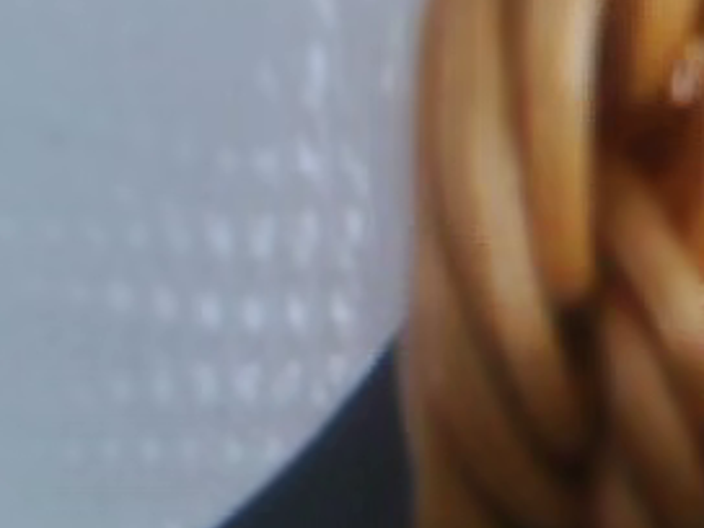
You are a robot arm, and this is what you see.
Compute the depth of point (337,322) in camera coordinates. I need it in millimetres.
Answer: 168 mm
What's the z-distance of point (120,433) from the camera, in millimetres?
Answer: 171 mm
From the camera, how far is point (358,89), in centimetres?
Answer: 15.3 cm
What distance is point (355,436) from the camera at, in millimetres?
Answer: 94 mm
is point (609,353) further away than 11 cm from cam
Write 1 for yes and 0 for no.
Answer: 0
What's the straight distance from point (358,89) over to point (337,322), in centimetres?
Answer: 3.1 cm
